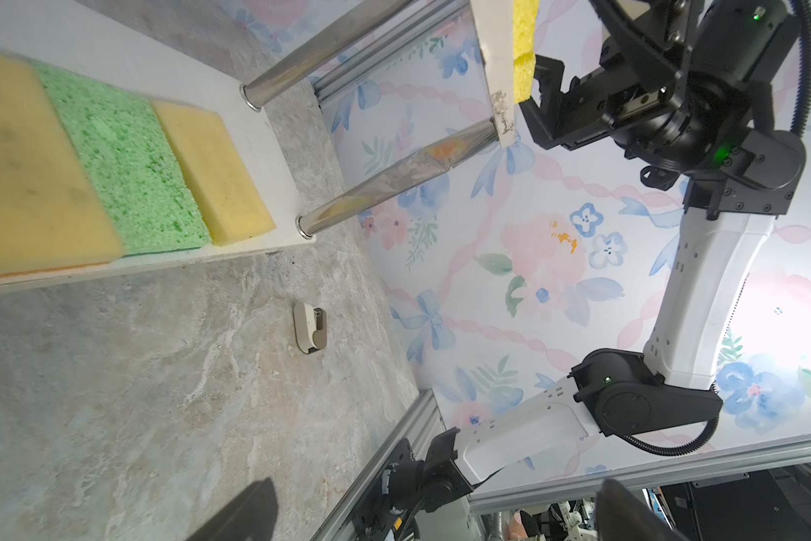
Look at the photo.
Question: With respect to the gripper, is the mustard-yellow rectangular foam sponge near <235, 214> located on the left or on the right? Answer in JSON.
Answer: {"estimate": "left"}

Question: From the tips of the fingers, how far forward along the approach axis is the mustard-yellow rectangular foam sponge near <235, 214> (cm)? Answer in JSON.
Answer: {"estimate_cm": 25.5}

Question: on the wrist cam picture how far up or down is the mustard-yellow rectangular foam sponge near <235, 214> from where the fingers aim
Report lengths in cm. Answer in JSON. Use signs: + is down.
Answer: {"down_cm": -1.6}

